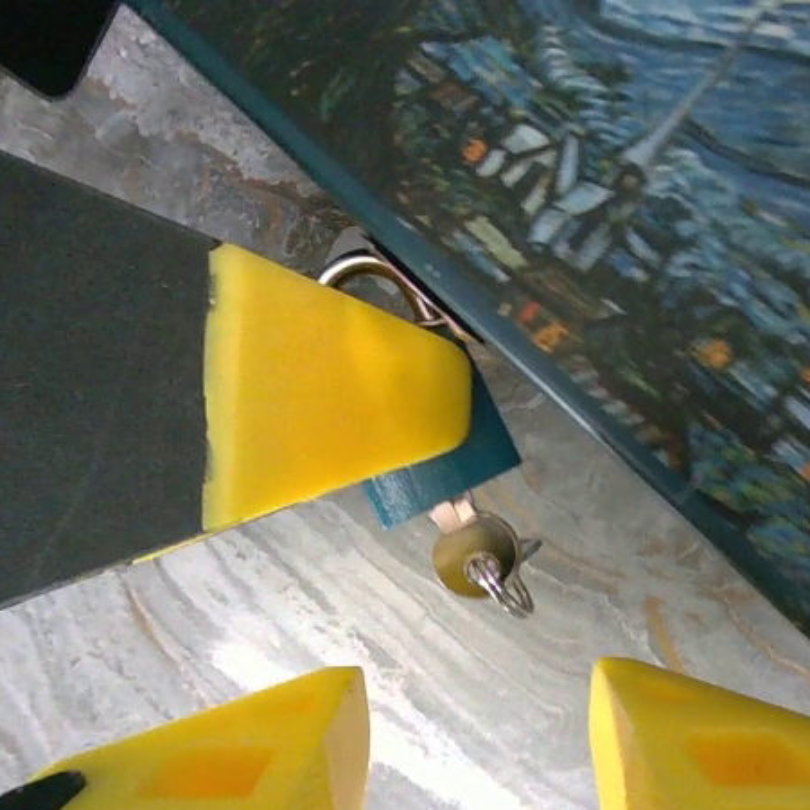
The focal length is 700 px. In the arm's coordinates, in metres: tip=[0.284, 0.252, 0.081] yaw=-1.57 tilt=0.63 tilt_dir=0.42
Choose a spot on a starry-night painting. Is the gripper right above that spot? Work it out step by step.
Starry-night painting: pixel (757, 270)
Going straight down, the gripper lands at: (560, 625)
Gap right in the picture ≈ 0.036 m
Gap up in the picture ≈ 0.049 m
Picture right, in the arm's axes = (cos(yaw), sin(yaw)) = (cos(-1.57), sin(-1.57)) = (0.001, -1.000)
Picture up, in the arm's axes = (-sin(yaw), cos(yaw)) = (1.000, 0.001)
Move = gap right · picture right + gap up · picture up = 0.036 · (0.001, -1.000) + 0.049 · (1.000, 0.001) = (0.049, -0.036) m
Goal = tip + move = (0.284, 0.252) + (0.049, -0.036) = (0.333, 0.216) m
Distance to move = √(0.049² + (-0.036)²) = 0.061 m
Lined up (within 0.02 m)? 0.061 ≥ 0.02, so no
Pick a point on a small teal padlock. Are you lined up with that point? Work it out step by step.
Small teal padlock: pixel (431, 491)
Going straight down, the gripper lands at: (560, 625)
Gap right in the picture ≈ -0.009 m
Gap up in the picture ≈ 0.028 m
Picture right, in the arm's axes = (cos(yaw), sin(yaw)) = (cos(-1.57), sin(-1.57)) = (0.001, -1.000)
Picture up, in the arm's axes = (-sin(yaw), cos(yaw)) = (1.000, 0.001)
Move = gap right · picture right + gap up · picture up = -0.009 · (0.001, -1.000) + 0.028 · (1.000, 0.001) = (0.028, 0.009) m
Goal = tip + move = (0.284, 0.252) + (0.028, 0.009) = (0.312, 0.261) m
Distance to move = √(0.028² + 0.009²) = 0.029 m
Lined up (within 0.02 m)? 0.029 ≥ 0.02, so no
